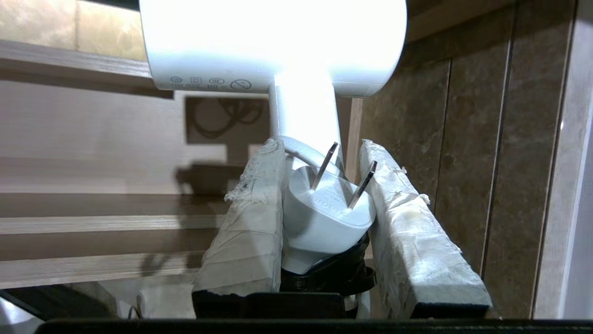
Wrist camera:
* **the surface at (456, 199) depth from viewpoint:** 0.400 m
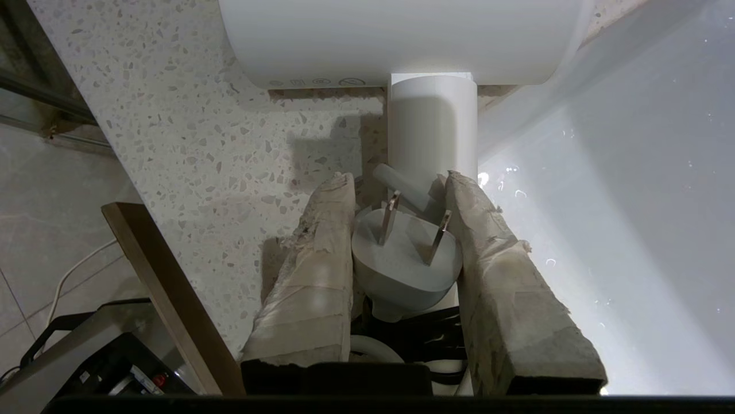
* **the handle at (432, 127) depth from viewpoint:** 0.142 m
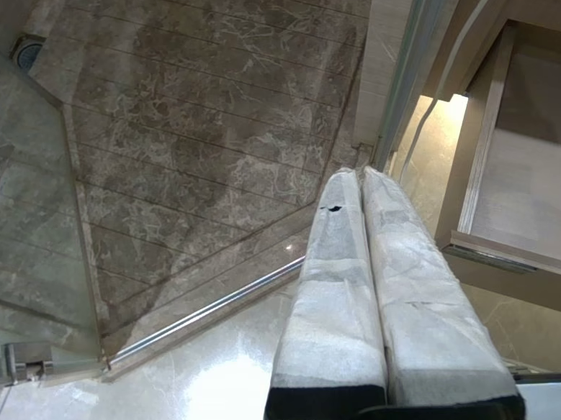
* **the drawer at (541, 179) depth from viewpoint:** 0.699 m
